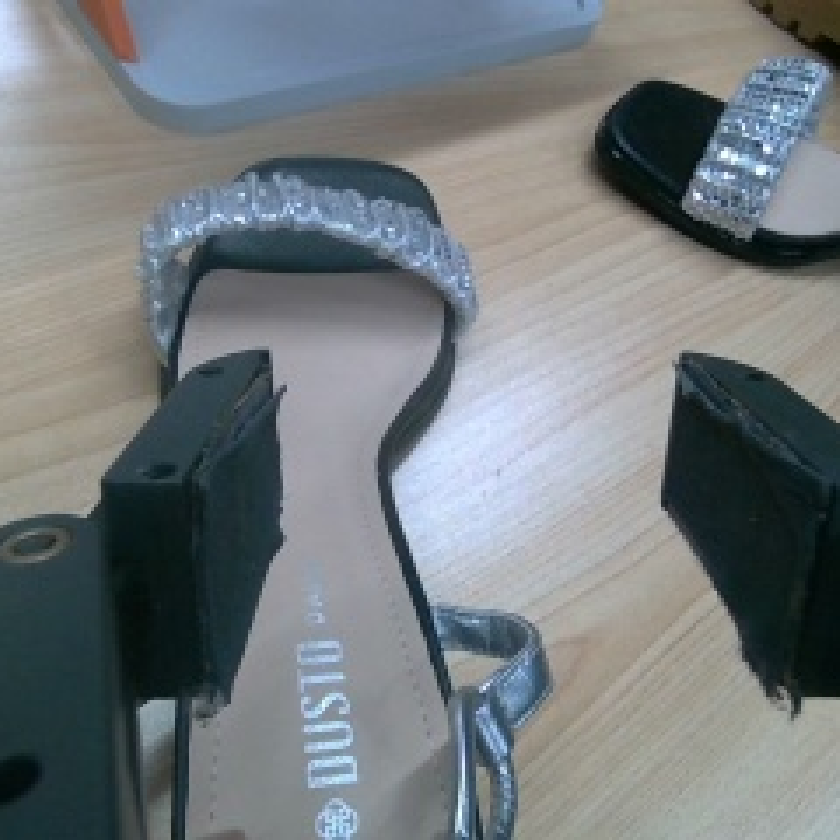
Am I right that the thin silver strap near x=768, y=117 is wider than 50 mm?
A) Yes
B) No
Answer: B)
